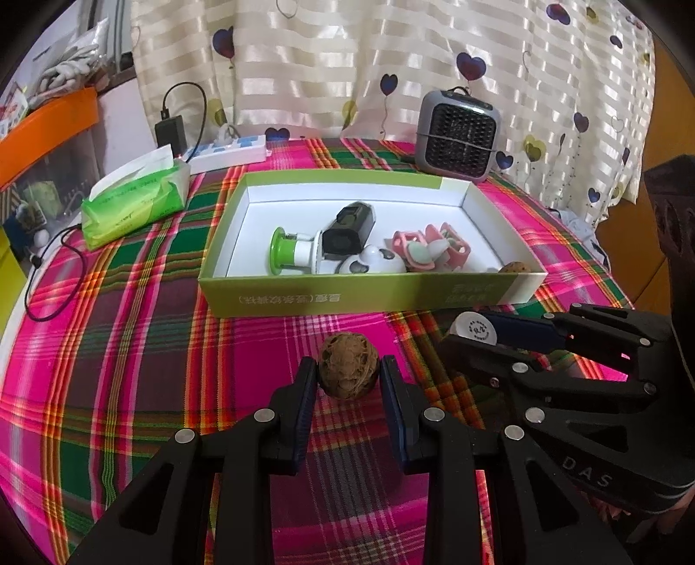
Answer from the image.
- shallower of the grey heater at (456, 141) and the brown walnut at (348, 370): brown walnut
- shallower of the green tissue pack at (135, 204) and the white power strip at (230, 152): green tissue pack
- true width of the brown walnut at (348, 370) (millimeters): 26
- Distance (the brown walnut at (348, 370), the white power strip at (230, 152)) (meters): 0.358
